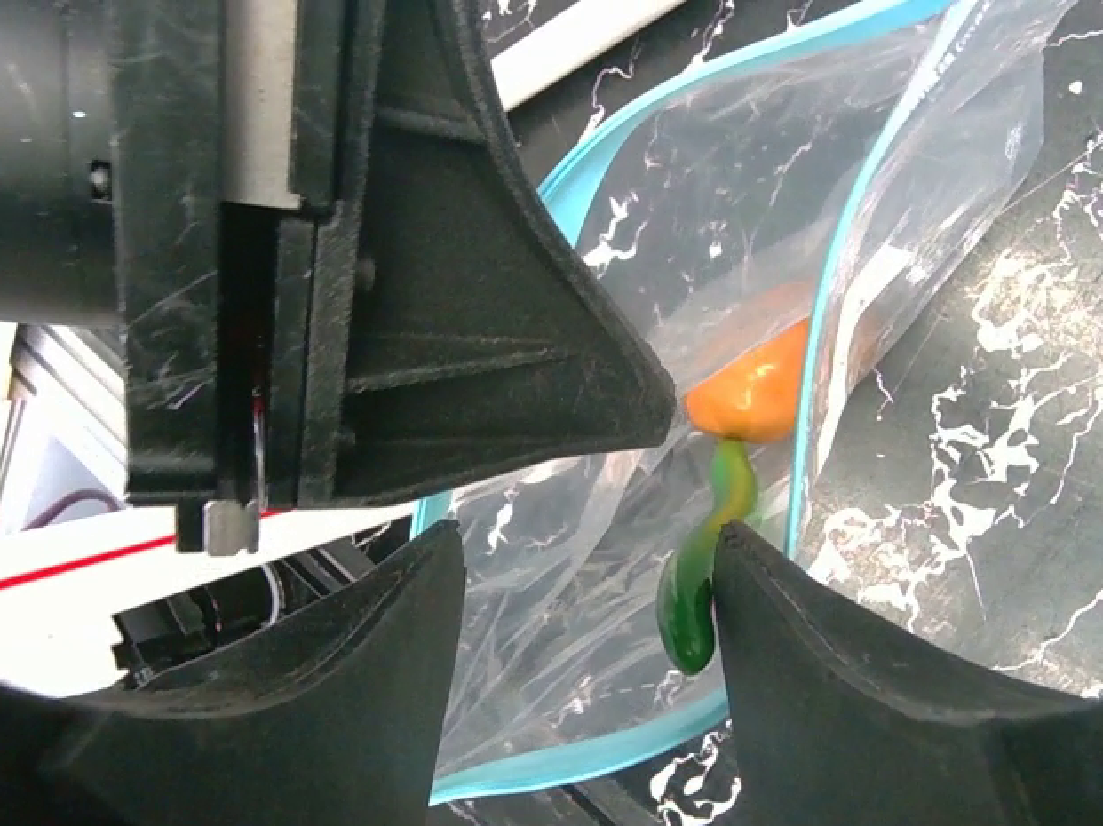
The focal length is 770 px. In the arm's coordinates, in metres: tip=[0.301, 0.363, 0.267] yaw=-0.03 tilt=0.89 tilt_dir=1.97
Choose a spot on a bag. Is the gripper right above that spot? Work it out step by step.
Bag: at (677, 214)
Spot straight below the gripper: (822, 433)
Offset right in the image ~ -0.072 m
Offset up in the image ~ 0.110 m
Image right, in the arm's axes = (cos(yaw), sin(yaw)) = (cos(-0.03), sin(-0.03)) = (1.000, -0.030)
Image up, in the arm's axes = (-sin(yaw), cos(yaw)) = (0.030, 1.000)
Move = offset right * image right + offset up * image up = -0.072 * (1.000, -0.030) + 0.110 * (0.030, 1.000) = (-0.069, 0.112) m
Target = tip + move = (0.301, 0.363) + (-0.069, 0.112) = (0.232, 0.475) m
Distance to move = sqrt((-0.069)**2 + 0.112**2) = 0.132 m
Lined up (within 0.02 m)? 0.132 >= 0.02, so no
